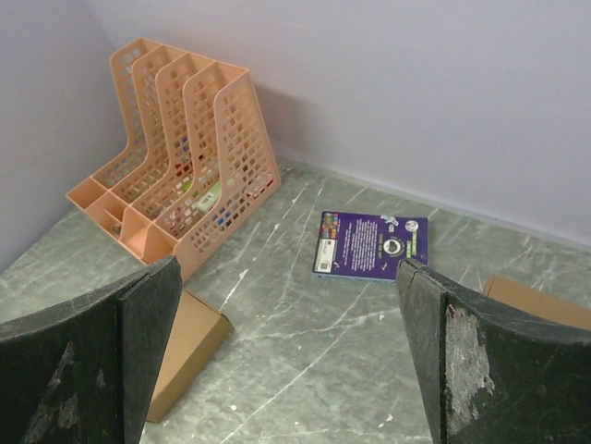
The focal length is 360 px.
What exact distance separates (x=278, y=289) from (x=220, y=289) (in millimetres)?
110

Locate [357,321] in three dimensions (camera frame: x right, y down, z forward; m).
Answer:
(0.090, 0.166, 0.592)

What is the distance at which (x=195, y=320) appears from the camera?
581 millimetres

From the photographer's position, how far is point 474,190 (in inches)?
25.63

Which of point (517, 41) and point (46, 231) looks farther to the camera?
point (46, 231)

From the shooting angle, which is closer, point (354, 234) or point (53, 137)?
point (354, 234)

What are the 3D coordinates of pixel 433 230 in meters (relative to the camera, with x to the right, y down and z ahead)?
(0.244, 0.021, 0.674)

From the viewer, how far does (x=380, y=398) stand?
51.8 centimetres

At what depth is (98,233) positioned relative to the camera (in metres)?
0.805

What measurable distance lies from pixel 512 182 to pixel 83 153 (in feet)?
3.082

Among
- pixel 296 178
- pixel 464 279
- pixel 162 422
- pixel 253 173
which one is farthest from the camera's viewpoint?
pixel 296 178

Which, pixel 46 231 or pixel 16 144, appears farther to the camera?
pixel 46 231

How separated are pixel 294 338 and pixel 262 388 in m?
0.089

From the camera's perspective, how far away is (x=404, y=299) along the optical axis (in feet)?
0.458

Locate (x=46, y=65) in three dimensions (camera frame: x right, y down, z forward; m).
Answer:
(-0.543, -0.327, 0.762)

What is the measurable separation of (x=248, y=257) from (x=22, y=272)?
19.80 inches

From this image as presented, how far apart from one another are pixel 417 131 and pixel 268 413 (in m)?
0.507

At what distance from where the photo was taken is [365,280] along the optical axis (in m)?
0.632

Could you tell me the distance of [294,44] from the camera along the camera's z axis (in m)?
0.610

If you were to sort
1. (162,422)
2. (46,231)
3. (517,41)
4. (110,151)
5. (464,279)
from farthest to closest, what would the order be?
(110,151) → (46,231) → (464,279) → (162,422) → (517,41)

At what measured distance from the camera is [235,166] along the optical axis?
2.223ft

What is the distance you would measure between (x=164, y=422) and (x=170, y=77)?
1.909 ft

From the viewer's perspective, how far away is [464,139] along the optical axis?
58.3 centimetres
